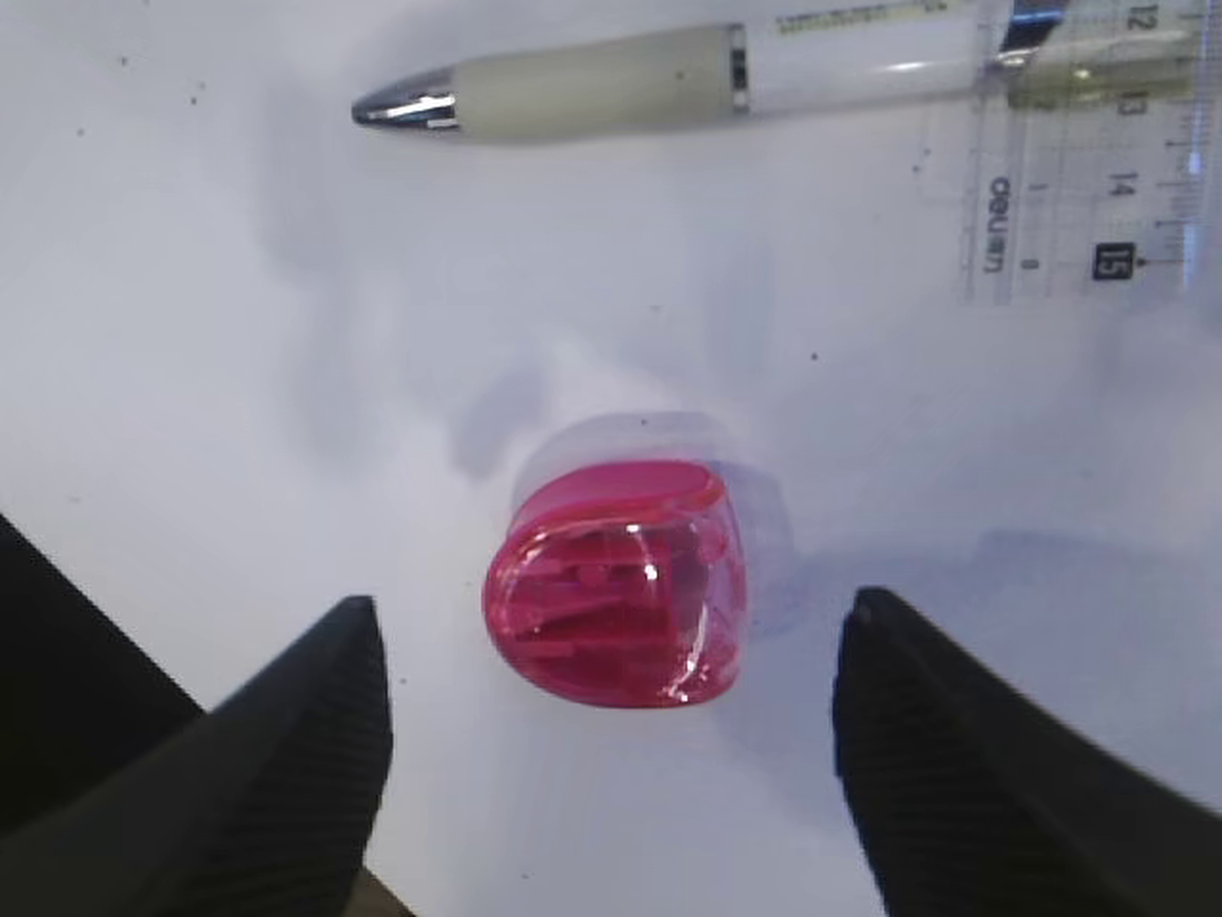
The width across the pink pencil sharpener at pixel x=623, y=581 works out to 1.6 inches.
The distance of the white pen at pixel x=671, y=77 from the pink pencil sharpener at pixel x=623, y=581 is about 2.9 inches.
